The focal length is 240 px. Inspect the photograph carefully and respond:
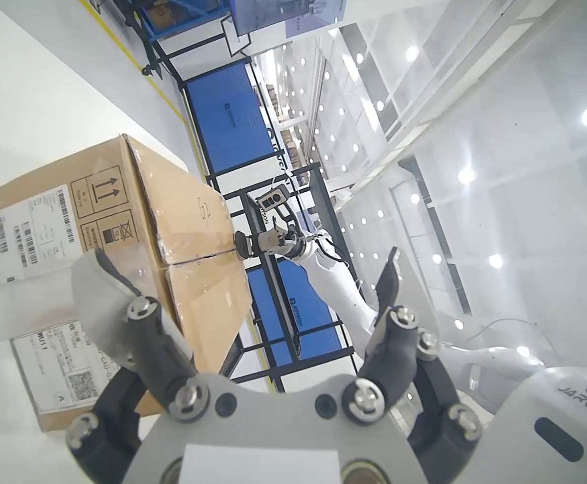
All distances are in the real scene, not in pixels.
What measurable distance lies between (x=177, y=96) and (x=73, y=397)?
3659mm

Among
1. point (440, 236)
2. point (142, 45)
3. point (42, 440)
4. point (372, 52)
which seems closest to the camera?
point (42, 440)

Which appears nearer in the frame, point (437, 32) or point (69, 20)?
point (69, 20)

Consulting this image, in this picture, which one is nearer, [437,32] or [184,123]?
[184,123]

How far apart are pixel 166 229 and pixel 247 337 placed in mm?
2852

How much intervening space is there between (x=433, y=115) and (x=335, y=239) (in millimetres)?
4925

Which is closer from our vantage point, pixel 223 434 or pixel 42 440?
pixel 223 434

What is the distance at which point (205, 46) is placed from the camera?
9.201 ft

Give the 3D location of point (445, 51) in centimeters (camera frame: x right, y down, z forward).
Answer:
(250.5, -312.4, 373.0)

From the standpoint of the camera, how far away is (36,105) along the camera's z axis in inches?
10.16

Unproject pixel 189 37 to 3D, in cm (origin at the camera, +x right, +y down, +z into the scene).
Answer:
(-125.1, -249.0, 261.7)

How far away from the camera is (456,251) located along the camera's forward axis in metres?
5.146

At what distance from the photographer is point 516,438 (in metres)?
0.289

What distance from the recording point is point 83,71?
4.045ft

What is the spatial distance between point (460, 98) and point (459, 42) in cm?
109.6

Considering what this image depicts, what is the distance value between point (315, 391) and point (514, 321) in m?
5.941

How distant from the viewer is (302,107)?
5307 mm

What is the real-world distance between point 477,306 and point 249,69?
6032 mm

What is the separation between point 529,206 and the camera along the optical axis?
3861 mm

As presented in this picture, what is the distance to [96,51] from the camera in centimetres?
140.7

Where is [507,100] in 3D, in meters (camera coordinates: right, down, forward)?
(3.526, -2.315, 3.737)

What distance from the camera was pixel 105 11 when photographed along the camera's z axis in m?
1.612

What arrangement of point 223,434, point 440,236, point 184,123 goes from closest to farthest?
point 223,434
point 184,123
point 440,236
